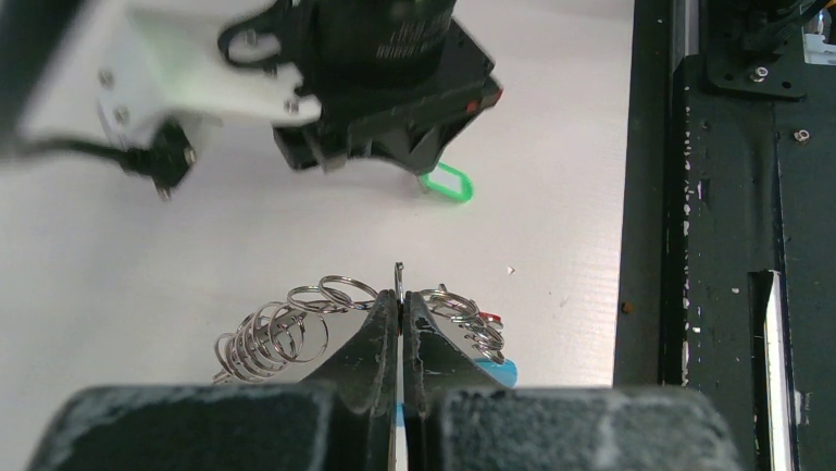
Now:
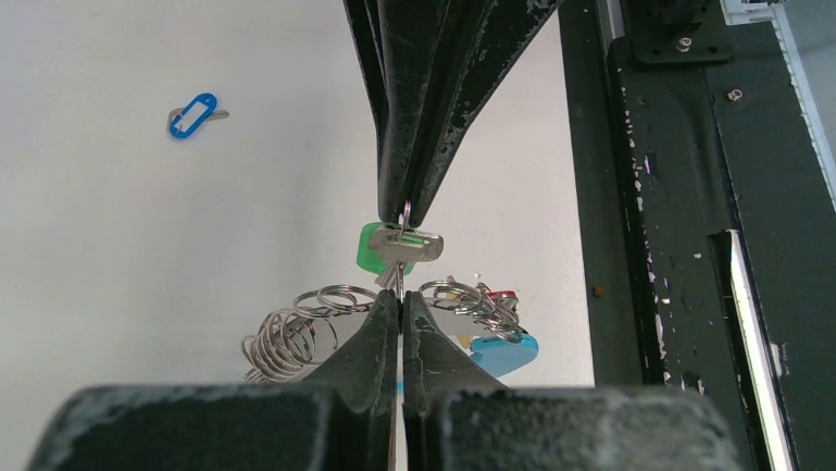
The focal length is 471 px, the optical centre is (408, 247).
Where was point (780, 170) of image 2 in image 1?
[833, 219]
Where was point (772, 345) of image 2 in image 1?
[796, 392]
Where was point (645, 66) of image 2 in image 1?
[714, 90]
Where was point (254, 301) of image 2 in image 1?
[279, 256]
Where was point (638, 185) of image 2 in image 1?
[687, 209]
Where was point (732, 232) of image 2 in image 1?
[774, 273]
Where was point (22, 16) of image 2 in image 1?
out of view
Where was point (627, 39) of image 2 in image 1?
[701, 58]
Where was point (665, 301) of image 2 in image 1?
[696, 330]
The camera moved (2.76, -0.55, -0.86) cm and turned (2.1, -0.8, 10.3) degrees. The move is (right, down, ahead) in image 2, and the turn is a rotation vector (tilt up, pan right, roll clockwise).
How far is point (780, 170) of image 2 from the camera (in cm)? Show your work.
In image 1: (833, 219)
Lens distortion: small
Without the rotation = (833, 219) rotated by (-2.1, 0.8, -10.3) degrees = (833, 159)
Parallax in x = 833 - 780 = 53 px
Pixels from centre = 833 - 408 = 425 px
Depth = (focal length * move right - pixels from centre * move ahead) / parallax = (471 * 2.76 - 425 * (-0.86)) / 53 = (1299.96 - (-365.5)) / 53 = 1665.46 / 53 = 31.4 cm
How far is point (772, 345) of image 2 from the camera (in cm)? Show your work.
In image 1: (796, 392)
Lens distortion: small
Without the rotation = (796, 392) rotated by (-2.1, 0.8, -10.3) degrees = (833, 339)
Parallax in x = 833 - 772 = 61 px
Pixels from centre = 833 - 408 = 425 px
Depth = (focal length * move right - pixels from centre * move ahead) / parallax = (471 * 2.76 - 425 * (-0.86)) / 61 = (1299.96 - (-365.5)) / 61 = 1665.46 / 61 = 27.3 cm
